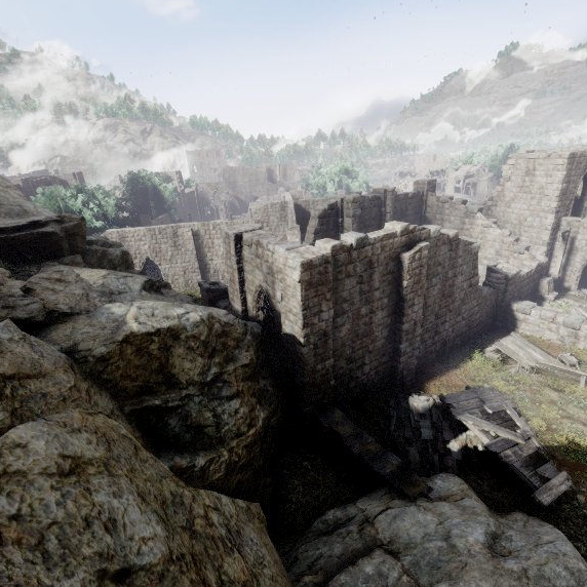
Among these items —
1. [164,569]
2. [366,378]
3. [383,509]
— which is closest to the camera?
[164,569]

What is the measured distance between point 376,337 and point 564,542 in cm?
783

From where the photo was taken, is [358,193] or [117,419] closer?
[117,419]

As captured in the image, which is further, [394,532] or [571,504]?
[571,504]

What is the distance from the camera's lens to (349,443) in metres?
10.9

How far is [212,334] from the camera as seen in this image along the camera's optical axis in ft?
29.1

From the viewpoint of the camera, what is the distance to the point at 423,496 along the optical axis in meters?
9.10

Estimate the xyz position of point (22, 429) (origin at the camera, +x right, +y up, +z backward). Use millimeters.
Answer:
(-2889, -1444, -3521)

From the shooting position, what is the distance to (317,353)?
11.5 meters

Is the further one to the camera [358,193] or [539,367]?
[358,193]

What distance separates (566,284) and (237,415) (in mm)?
28497

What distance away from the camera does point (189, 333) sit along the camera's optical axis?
8.21 metres

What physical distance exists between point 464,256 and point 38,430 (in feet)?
55.0

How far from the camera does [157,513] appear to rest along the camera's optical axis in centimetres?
434

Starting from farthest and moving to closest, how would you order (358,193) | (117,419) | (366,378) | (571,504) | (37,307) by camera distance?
(358,193) > (366,378) > (571,504) > (37,307) > (117,419)

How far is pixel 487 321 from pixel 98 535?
21.1m

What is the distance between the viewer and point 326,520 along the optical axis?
897 centimetres

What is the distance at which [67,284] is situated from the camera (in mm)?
8533

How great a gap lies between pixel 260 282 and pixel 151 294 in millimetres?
4025

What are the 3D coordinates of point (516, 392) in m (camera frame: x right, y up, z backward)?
(9.68, -4.28, -14.25)

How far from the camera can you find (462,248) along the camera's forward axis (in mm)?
15508

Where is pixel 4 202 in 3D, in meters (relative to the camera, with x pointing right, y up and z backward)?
(-12.98, 4.10, -14.76)

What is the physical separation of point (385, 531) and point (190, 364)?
630 cm
